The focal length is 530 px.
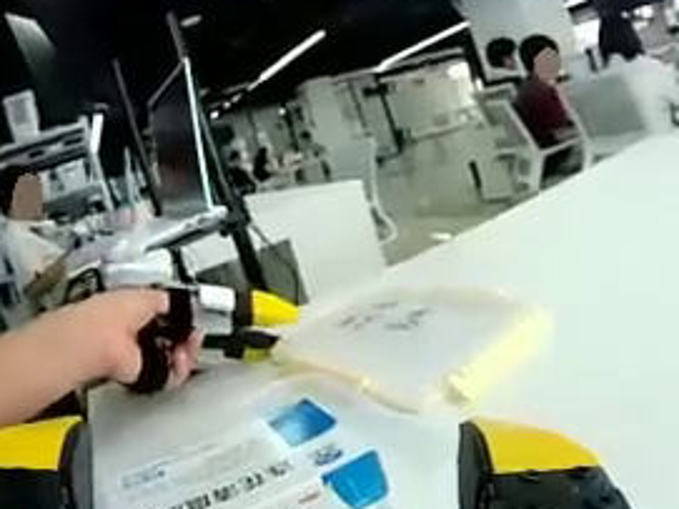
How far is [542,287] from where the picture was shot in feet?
1.63

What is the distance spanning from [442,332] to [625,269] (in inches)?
7.63

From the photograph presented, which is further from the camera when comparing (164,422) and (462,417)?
(164,422)

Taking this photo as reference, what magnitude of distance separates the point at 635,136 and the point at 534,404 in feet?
7.00

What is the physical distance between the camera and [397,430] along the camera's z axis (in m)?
0.34

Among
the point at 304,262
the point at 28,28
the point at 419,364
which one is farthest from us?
the point at 304,262

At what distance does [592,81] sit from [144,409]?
225.0 centimetres

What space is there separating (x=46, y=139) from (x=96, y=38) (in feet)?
12.41

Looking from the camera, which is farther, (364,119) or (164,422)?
(364,119)

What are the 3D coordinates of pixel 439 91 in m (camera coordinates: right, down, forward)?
(1.036, -1.609, 5.101)

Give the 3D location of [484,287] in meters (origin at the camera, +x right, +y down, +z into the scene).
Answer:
(0.155, 0.036, 0.550)

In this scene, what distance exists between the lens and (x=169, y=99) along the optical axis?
0.88m

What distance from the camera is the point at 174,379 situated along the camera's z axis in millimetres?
459

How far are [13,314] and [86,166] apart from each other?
147.5 cm

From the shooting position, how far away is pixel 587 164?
7.432ft

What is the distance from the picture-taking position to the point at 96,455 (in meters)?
0.40

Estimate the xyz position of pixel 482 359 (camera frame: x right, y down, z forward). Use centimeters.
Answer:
(10.6, 7.9, 37.8)

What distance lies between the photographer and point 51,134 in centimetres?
409.6

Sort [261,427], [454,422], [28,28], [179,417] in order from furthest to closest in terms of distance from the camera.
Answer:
[28,28] → [179,417] → [454,422] → [261,427]

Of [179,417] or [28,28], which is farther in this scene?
[28,28]

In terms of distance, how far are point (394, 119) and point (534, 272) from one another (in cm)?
483.2

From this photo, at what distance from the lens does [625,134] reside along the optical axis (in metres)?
2.06

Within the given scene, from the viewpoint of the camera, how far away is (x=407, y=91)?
16.807ft
